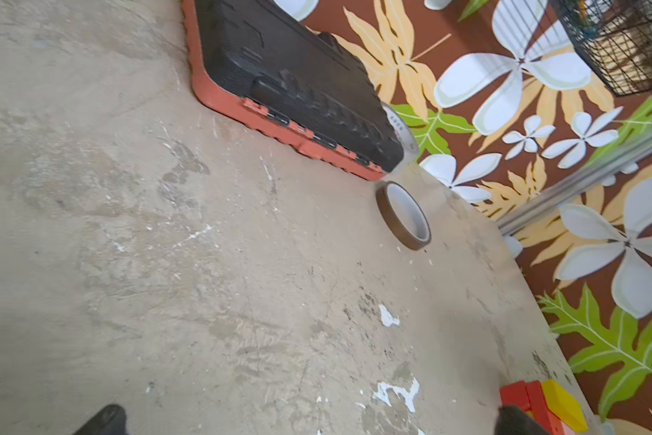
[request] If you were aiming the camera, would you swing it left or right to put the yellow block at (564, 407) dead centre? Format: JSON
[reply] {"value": "right"}
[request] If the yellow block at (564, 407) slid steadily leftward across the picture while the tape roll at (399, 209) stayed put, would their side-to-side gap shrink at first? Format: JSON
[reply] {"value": "yes"}
